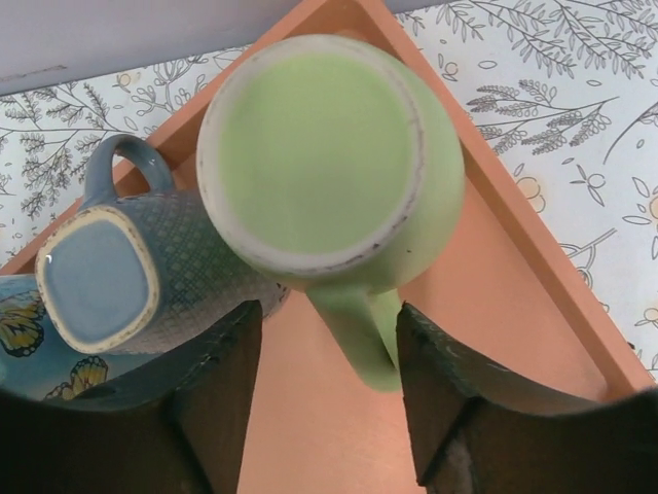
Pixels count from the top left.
- Measure how much further back the blue-grey textured mug at (x=132, y=268) is relative to the green mug at (x=317, y=154). (Unit: cm) Just the number.
= 3.0
- Measure how much further back the spot at (x=235, y=461) is relative to the spot at (x=195, y=474). (Unit: cm) Just the number.
= 3.2
- Measure how much further back the spot at (x=337, y=423) is relative to the spot at (x=230, y=161). (Unit: cm) Just the number.
= 10.1
- Measure how much further back the orange tray at (x=512, y=257) is relative to the spot at (x=133, y=385). (Unit: cm) Just the number.
= 11.5
- i need the depth for the spot at (x=43, y=27)
(Unit: cm) Just the number.
= 22.0
- Let me know the depth of the spot at (x=121, y=176). (Unit: cm) Just the number.
= 21.0
